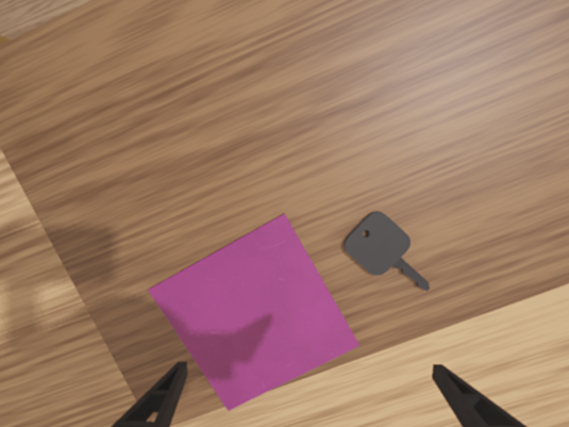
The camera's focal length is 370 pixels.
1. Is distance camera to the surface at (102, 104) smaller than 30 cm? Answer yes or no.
yes
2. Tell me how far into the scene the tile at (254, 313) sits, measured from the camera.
20.1 cm
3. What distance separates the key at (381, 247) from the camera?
19.6 cm
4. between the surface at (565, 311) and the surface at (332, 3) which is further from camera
the surface at (565, 311)
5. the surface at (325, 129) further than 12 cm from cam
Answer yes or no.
yes
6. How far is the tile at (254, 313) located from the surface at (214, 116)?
10.6 cm
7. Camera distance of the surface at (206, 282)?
19.8 cm
